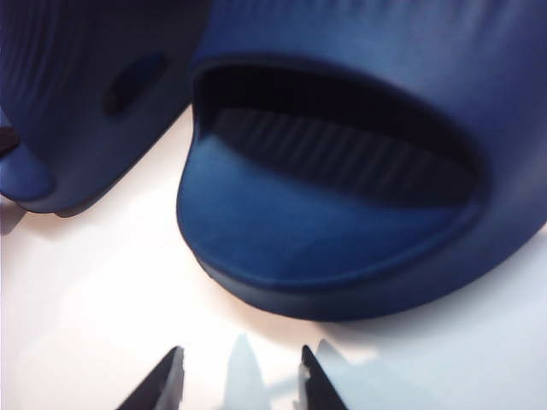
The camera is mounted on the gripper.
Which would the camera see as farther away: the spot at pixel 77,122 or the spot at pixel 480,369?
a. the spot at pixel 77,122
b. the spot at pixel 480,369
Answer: a
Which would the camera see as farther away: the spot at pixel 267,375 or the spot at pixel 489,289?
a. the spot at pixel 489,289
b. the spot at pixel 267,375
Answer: b
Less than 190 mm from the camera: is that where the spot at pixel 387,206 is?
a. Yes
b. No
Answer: a
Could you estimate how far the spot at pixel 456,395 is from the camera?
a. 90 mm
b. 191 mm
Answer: a
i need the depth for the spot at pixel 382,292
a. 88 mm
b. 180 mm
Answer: a
